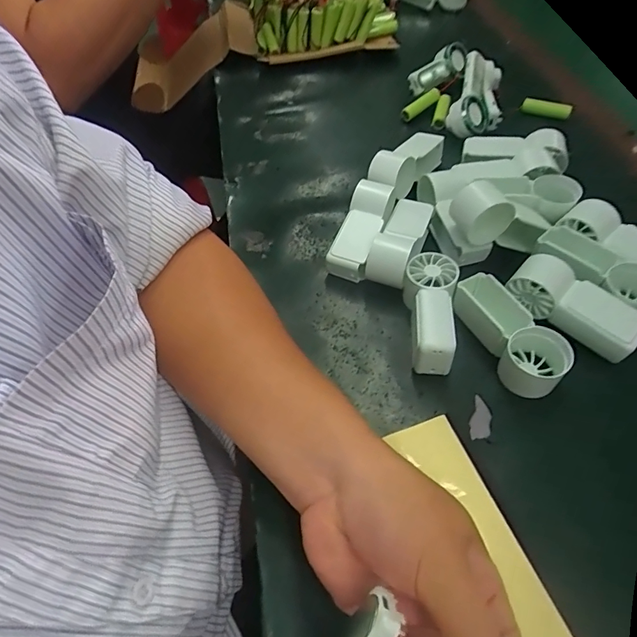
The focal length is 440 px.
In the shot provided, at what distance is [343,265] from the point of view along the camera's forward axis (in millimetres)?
356

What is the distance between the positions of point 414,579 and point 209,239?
0.23 m

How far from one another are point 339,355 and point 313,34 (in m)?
0.48

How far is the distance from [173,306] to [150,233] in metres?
0.05

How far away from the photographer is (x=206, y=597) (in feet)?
0.80

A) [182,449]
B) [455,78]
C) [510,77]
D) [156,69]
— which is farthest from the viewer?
[156,69]

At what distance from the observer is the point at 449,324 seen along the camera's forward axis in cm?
30.8

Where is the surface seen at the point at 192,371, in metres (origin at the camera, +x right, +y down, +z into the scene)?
(-0.077, 0.033, 0.272)

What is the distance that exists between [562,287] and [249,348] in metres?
0.25

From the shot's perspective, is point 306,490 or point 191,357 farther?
point 191,357

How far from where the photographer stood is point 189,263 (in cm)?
28.8

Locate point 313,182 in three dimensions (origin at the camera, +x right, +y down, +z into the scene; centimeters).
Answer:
(-0.6, -14.3, 46.8)

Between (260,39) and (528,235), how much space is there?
0.48 metres

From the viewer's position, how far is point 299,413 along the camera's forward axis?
23.8 cm

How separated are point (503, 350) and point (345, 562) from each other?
17.9 centimetres

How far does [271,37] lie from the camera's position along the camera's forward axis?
0.61 m

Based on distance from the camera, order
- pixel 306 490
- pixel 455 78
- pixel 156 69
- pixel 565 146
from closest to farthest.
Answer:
pixel 306 490 < pixel 565 146 < pixel 455 78 < pixel 156 69

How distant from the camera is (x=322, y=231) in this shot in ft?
1.33

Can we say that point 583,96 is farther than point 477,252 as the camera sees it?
Yes

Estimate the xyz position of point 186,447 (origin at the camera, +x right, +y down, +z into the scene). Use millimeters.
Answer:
(-84, 82, 284)

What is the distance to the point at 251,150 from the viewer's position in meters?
0.50

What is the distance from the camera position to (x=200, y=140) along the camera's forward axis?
22.85 inches

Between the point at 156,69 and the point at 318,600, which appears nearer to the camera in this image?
the point at 318,600
